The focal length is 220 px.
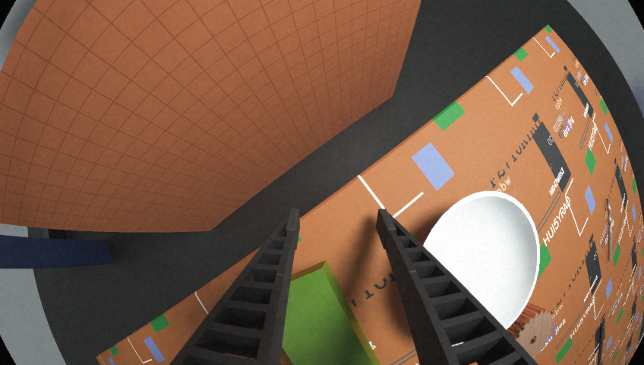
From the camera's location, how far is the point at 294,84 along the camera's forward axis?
16.15 inches

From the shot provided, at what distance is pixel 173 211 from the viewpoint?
19.56 inches

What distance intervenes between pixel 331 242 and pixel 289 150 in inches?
22.25

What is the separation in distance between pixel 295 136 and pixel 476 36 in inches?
45.99

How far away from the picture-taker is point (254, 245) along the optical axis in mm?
771

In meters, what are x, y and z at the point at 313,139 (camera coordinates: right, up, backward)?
(-0.028, 0.140, -0.711)

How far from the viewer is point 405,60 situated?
2.741 ft

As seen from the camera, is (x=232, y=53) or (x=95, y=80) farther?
(x=232, y=53)

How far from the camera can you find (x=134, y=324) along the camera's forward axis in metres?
0.763

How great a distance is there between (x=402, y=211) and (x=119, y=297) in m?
1.578

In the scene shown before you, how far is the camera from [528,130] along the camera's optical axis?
0.129 meters

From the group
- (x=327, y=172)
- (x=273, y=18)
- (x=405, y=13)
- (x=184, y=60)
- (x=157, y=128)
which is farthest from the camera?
(x=327, y=172)

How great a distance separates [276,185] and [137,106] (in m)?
0.603

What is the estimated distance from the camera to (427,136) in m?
0.138

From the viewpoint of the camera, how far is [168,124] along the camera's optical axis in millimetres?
282

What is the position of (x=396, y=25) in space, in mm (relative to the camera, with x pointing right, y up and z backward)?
(173, 365, -406)

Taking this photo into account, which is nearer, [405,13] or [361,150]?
[405,13]
